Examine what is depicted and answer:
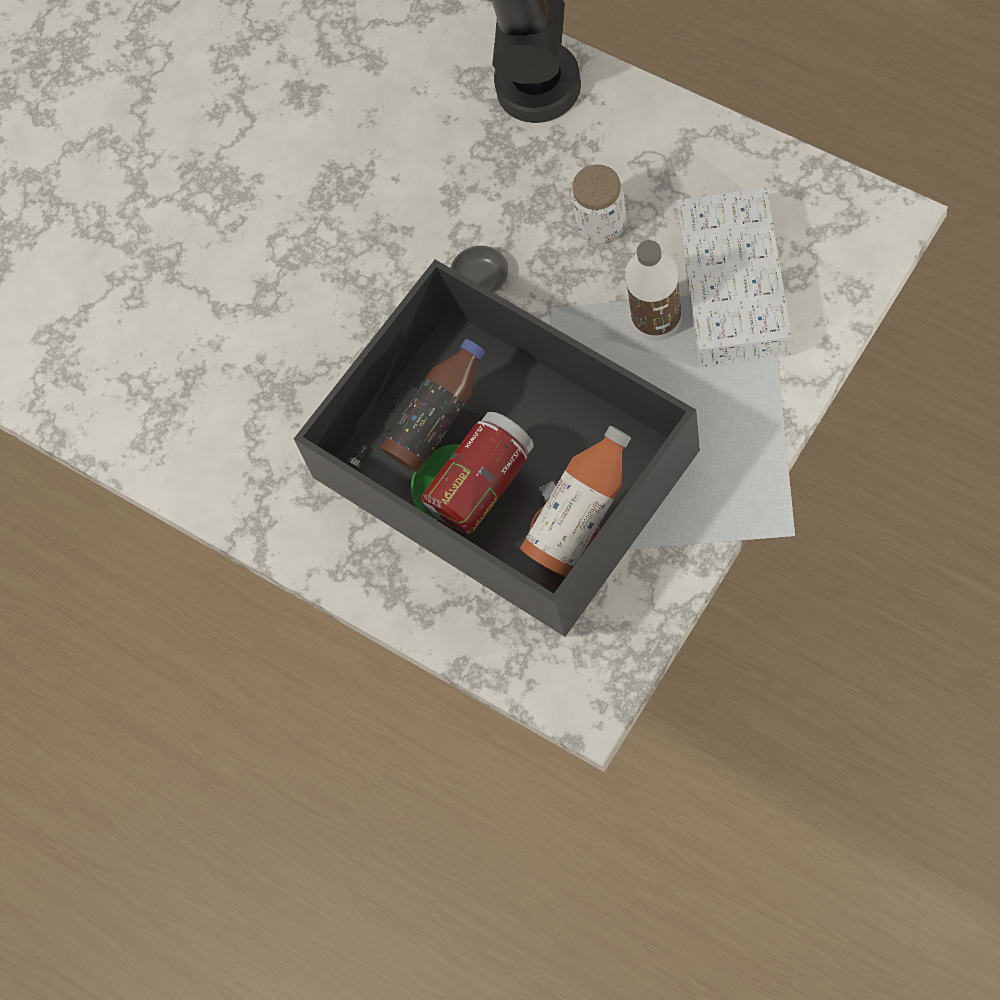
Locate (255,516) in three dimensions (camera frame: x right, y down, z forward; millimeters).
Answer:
(-315, 21, 2763)

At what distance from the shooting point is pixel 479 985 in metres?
3.406

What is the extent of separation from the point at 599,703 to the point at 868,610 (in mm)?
1088

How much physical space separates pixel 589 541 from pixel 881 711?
1.013 metres

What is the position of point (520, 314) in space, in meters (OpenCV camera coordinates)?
(0.026, -0.233, 2.695)

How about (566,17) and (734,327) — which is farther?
(566,17)

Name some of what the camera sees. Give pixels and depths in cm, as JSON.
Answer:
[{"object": "box", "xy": [734, 277], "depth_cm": 275.4}]

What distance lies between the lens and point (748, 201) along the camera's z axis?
2796mm

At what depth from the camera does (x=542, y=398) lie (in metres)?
2.775

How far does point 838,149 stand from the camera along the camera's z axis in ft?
12.900

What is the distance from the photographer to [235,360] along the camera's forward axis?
2.858m

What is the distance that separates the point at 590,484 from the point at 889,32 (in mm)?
1793

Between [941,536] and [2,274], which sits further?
[941,536]

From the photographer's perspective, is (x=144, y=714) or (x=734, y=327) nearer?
(x=734, y=327)

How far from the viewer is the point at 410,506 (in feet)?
8.557

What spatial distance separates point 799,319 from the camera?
9.118ft

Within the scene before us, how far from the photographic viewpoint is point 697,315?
8.986 ft

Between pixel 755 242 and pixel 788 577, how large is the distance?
975 millimetres
